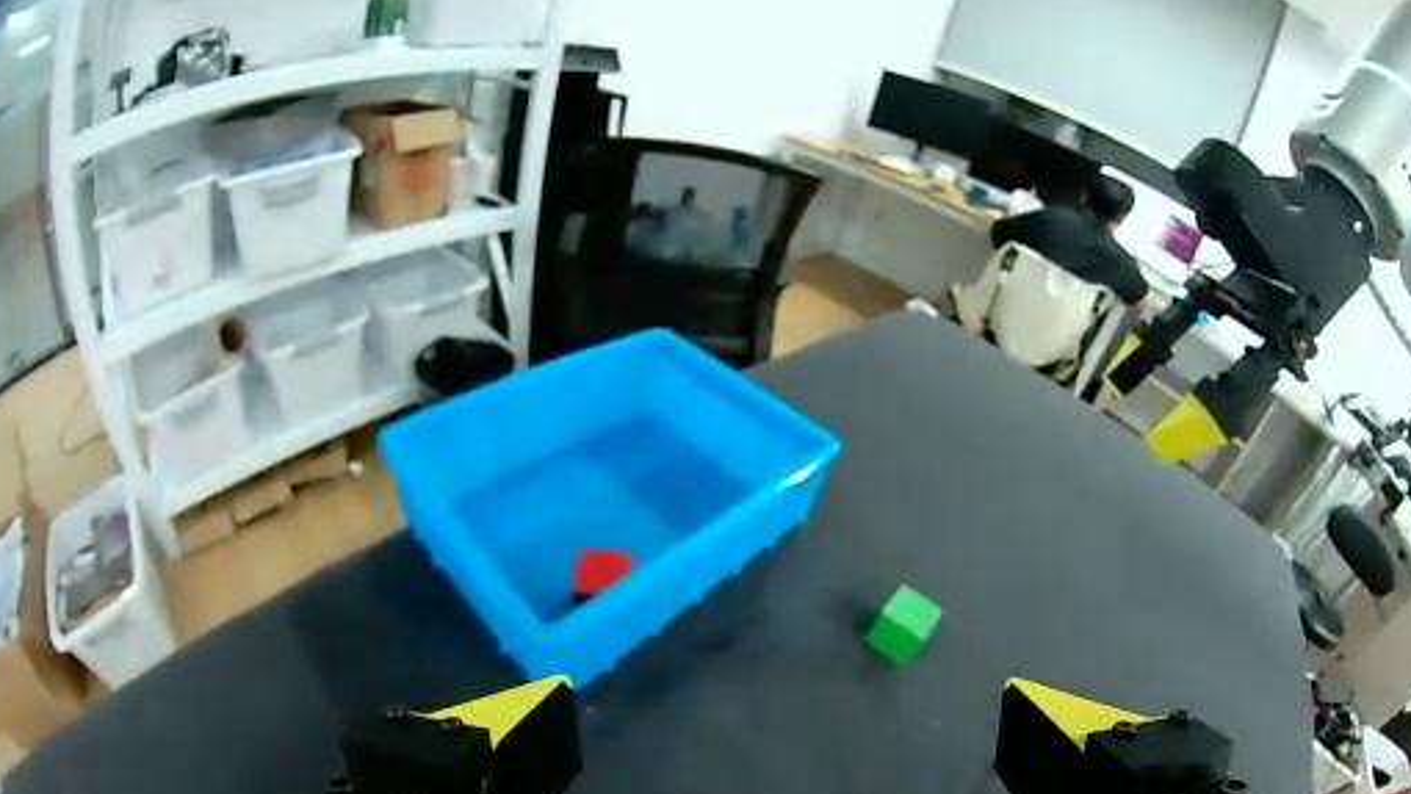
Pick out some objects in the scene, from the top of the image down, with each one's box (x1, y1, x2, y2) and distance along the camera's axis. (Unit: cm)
- black computer monitor: [869, 72, 993, 160]; 263.9 cm
- cardboard box: [346, 102, 462, 230]; 90.9 cm
- black computer monitor: [968, 119, 1101, 202]; 255.8 cm
- black mesh office chair: [551, 138, 822, 365]; 112.7 cm
- white office chair: [952, 243, 1109, 371]; 182.3 cm
- white plastic storage box: [360, 252, 490, 376]; 126.0 cm
- white plastic storage box: [249, 279, 371, 423]; 93.1 cm
- blue plastic bin: [382, 332, 841, 686]; 42.2 cm
- red cube: [575, 551, 634, 600]; 28.9 cm
- green cube: [866, 587, 943, 664]; 32.2 cm

